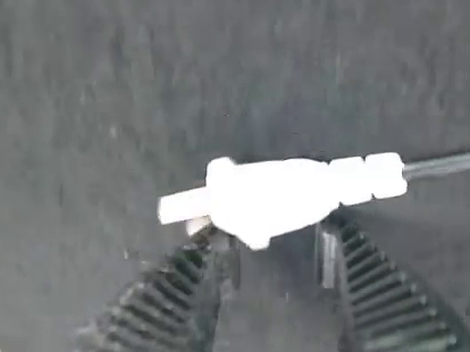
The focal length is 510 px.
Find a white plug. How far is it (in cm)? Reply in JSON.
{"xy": [254, 201], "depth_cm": 11.1}
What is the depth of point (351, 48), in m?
0.100
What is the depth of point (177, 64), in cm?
10.7
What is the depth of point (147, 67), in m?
0.109
